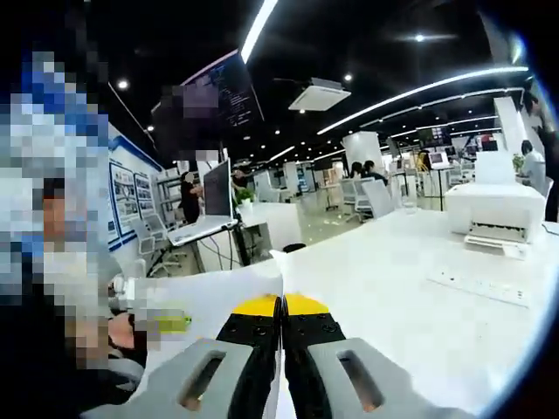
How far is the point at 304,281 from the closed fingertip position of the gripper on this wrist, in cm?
33.2

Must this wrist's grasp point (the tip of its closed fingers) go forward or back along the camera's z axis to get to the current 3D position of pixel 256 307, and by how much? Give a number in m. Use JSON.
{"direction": "back", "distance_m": 0.032}

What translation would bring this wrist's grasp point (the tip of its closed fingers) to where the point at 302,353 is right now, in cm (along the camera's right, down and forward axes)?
(-0.2, 0.1, -7.1)

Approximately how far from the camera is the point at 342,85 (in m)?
2.613

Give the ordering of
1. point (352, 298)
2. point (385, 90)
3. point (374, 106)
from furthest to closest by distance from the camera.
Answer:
1. point (374, 106)
2. point (385, 90)
3. point (352, 298)

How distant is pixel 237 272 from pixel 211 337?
0.308 metres

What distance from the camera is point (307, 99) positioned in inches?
112.49

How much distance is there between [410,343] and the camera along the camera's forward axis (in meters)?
0.161

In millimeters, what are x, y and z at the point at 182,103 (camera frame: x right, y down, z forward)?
(-456, -511, 665)

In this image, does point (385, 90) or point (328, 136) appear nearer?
point (385, 90)

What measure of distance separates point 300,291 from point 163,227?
3353 millimetres

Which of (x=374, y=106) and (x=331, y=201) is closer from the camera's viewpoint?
(x=374, y=106)

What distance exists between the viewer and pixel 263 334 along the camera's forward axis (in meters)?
0.070

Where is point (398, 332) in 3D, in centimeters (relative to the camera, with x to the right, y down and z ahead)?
(18.2, 18.5, 19.3)

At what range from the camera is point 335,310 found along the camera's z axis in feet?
0.980

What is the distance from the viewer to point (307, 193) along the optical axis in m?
5.123

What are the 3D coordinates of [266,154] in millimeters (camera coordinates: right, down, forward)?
(-363, -1558, 4845)

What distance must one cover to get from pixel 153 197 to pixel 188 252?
1657 millimetres

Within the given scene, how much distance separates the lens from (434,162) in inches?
82.08

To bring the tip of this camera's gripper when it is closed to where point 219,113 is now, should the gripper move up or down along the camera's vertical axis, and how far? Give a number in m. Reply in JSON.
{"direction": "up", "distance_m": 0.466}

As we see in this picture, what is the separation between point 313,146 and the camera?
16.395 ft

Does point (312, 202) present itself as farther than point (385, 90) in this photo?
Yes

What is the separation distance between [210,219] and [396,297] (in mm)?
743

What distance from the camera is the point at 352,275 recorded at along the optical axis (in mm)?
408

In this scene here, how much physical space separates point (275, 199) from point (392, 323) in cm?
352.5

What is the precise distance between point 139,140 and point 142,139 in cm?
25.6

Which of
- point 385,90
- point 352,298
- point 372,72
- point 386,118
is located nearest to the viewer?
point 352,298
